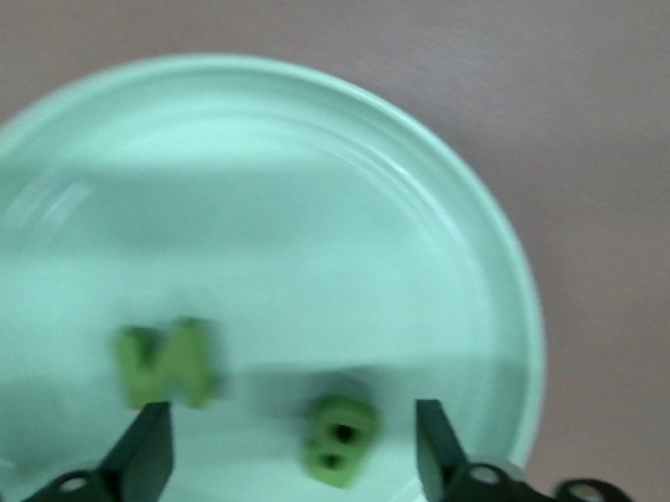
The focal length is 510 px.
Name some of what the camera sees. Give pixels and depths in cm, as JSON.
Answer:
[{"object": "green plate", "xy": [454, 217], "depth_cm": 16.1}]

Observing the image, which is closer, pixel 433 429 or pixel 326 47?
pixel 433 429

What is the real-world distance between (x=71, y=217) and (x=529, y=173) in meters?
0.15

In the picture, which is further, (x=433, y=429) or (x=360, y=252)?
(x=360, y=252)

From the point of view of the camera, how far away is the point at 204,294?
174mm

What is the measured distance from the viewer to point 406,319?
0.579 feet

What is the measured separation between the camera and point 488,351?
17.2cm

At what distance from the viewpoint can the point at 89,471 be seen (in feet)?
0.38

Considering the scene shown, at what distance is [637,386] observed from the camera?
19.0cm

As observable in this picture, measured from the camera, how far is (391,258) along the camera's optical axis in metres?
0.17

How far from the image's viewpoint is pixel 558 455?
194 millimetres

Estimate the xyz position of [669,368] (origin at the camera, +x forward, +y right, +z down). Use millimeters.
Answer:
(189, 123, 43)

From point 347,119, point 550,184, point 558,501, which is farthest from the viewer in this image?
point 550,184

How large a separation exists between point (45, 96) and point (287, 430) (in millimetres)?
141

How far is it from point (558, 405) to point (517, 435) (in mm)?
35

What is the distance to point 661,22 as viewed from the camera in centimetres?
16.3

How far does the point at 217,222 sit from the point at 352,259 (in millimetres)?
47

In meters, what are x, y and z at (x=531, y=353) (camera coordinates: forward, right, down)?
(0.158, 0.061, 0.032)
